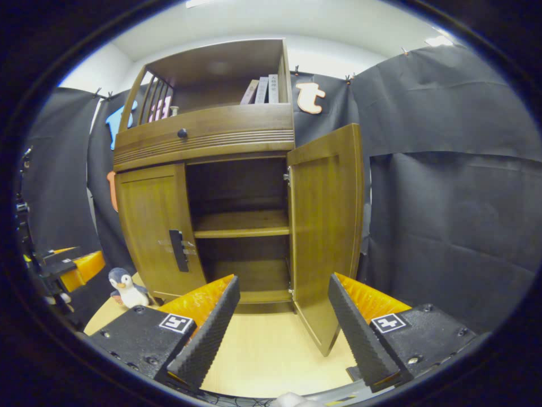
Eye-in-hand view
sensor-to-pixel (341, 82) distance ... 100.0 cm
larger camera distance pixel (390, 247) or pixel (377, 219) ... Pixel (377, 219)
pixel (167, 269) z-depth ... 47.4 cm
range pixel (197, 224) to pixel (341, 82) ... 142.8 cm
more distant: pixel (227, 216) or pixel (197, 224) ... Pixel (227, 216)
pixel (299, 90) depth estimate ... 94.7 cm
